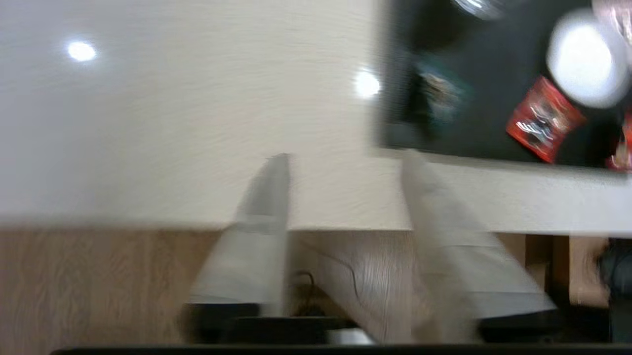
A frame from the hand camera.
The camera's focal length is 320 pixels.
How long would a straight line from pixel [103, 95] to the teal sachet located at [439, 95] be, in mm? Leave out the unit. 347
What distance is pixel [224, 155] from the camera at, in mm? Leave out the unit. 322
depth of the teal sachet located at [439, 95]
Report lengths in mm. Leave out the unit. 363
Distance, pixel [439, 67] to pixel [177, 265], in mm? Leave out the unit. 1001
